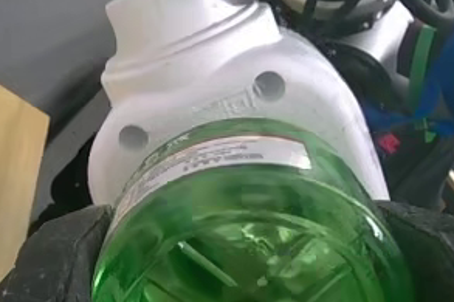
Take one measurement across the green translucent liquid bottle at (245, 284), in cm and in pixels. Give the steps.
True size ≈ 4.0 cm
Opposite edges: (95, 284), (409, 284)
Size in pixels = 409 − 95 = 314 px
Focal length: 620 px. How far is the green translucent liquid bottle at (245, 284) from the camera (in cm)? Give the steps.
Distance from the camera = focal length × true size ÷ size in pixels = 620 × 4.0 ÷ 314 = 7.9 cm
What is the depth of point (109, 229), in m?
0.09
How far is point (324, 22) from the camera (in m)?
0.26
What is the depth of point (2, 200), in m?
0.46
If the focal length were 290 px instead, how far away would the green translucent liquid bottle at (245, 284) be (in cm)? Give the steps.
Distance from the camera = focal length × true size ÷ size in pixels = 290 × 4.0 ÷ 314 = 3.7 cm
